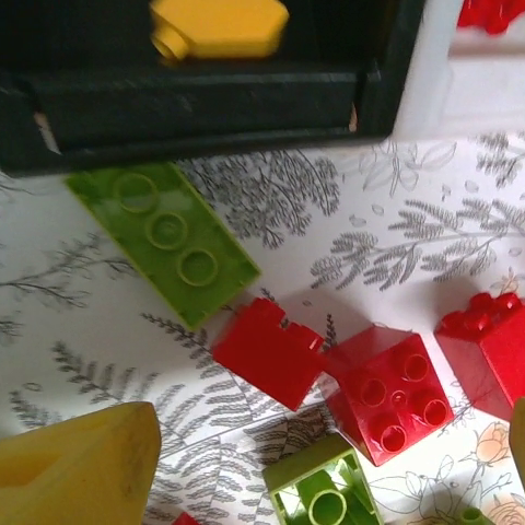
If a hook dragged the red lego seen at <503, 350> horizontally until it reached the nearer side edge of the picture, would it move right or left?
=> Right
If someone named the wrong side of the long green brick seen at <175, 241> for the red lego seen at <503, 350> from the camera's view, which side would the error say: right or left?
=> Left
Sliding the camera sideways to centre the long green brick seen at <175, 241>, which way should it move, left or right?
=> Left
